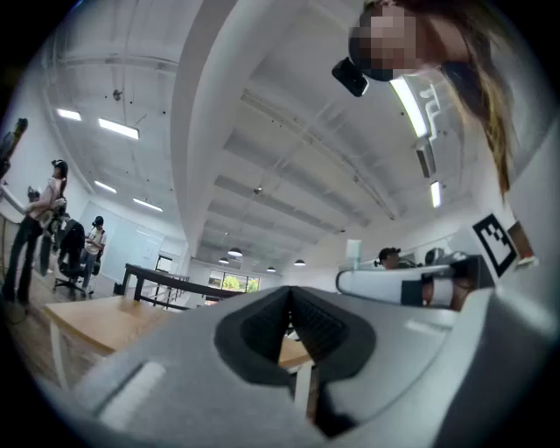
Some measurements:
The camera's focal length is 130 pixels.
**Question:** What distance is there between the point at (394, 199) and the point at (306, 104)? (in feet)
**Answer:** 11.4 feet.

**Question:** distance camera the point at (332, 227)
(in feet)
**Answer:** 17.1 feet.

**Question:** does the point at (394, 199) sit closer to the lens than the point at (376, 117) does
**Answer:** No.

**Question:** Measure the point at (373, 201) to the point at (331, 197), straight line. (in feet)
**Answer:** 3.9 feet.

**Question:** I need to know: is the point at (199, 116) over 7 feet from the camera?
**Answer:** No.

